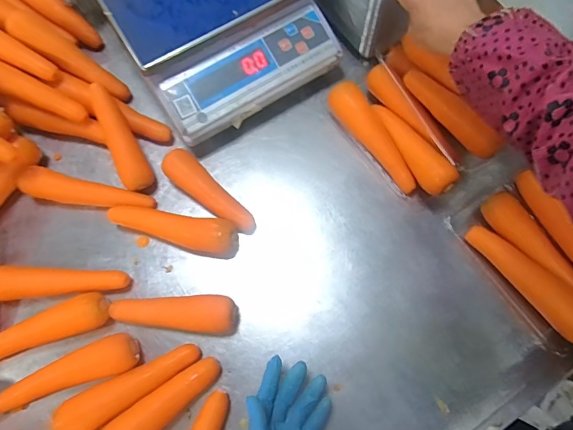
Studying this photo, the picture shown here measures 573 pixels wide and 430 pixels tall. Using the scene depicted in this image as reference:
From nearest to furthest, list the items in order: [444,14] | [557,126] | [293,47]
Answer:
[557,126] < [444,14] < [293,47]

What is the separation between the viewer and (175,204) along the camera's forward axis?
1.908ft

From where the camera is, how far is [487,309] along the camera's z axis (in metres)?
0.52

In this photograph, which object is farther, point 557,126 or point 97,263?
point 97,263

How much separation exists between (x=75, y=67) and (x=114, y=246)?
280mm

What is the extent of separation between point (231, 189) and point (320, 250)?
0.532 feet

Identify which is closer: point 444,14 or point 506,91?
point 506,91

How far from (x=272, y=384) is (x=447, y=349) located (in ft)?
0.77

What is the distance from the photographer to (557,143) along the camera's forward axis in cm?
33.0

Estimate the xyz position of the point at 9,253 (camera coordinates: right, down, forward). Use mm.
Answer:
(-408, 56, 574)

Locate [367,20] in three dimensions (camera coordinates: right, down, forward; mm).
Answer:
(118, -283, 568)

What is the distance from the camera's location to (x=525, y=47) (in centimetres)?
35.2

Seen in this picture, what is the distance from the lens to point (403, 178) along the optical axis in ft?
1.82

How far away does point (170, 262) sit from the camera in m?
0.55

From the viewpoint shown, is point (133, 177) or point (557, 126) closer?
point (557, 126)

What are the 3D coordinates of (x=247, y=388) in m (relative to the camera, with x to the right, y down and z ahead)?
(-0.049, 0.220, 0.496)

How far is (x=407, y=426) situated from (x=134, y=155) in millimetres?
514

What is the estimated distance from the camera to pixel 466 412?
1.580 feet

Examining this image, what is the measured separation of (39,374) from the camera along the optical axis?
48.3 centimetres

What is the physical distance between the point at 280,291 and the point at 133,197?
24.8 cm

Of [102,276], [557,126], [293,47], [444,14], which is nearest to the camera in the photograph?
[557,126]

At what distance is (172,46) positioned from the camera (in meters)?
0.54

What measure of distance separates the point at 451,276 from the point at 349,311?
0.15 meters
